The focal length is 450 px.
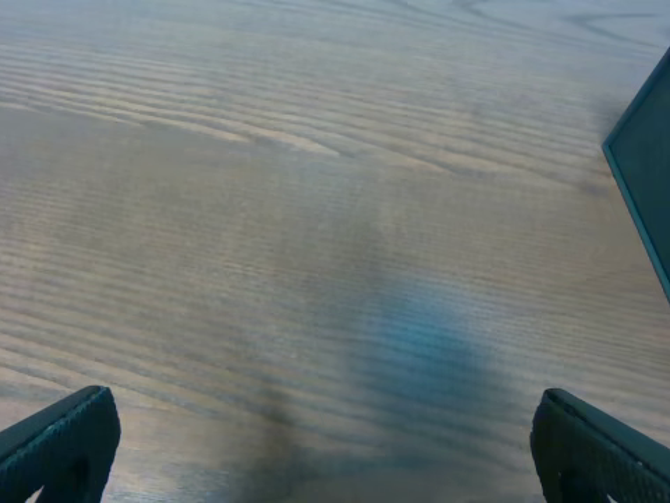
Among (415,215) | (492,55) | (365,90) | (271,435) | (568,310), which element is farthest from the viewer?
(492,55)

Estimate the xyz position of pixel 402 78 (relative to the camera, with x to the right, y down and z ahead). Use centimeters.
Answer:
(5.4, -13.9, 36.6)

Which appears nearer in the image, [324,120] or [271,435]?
[271,435]

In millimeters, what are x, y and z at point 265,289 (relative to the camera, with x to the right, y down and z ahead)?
(-37, 20, 239)

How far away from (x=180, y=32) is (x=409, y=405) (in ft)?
1.170

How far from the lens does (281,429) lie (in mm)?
198

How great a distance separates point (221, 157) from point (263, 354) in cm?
14.2

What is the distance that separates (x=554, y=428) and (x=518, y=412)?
0.443ft

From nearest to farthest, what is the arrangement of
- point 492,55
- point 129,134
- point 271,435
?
point 271,435 < point 129,134 < point 492,55

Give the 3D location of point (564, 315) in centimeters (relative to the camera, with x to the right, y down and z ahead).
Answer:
(12.2, 3.4, 24.3)

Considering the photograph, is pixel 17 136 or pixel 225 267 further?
pixel 17 136

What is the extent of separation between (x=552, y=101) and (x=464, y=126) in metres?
0.086

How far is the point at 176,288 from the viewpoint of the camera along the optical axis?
0.236 metres

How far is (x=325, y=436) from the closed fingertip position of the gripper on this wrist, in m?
0.113

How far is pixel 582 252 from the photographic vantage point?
0.270m

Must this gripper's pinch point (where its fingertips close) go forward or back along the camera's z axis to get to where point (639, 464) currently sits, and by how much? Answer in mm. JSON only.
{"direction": "back", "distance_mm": 29}

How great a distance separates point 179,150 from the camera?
0.979 feet

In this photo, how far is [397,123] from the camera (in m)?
0.330

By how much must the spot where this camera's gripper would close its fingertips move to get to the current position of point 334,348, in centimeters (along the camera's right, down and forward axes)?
(0.3, 1.4, 12.7)

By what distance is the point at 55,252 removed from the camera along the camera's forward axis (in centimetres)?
24.4

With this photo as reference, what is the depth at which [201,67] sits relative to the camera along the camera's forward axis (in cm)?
35.7

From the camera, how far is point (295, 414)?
202mm

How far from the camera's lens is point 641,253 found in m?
0.273

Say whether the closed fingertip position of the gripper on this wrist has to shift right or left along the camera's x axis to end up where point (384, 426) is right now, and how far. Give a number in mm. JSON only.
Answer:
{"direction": "right", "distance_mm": 25}

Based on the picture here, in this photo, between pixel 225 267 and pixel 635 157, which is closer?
pixel 225 267

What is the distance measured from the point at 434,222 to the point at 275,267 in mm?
100

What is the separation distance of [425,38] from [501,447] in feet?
1.133
